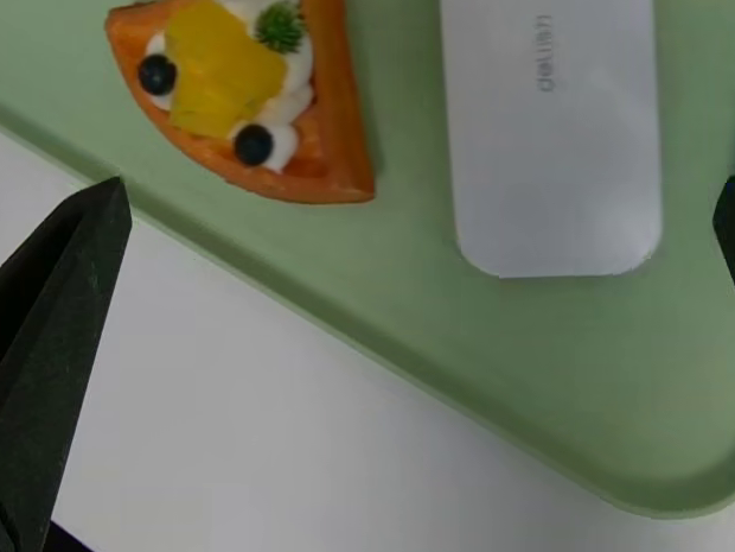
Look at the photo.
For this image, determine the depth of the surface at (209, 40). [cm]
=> 23.0
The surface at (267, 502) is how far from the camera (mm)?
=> 303
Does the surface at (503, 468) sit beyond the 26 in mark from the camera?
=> no
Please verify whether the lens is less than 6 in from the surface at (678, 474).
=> no
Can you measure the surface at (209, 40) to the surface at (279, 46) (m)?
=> 0.021
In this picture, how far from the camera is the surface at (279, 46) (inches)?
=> 9.1
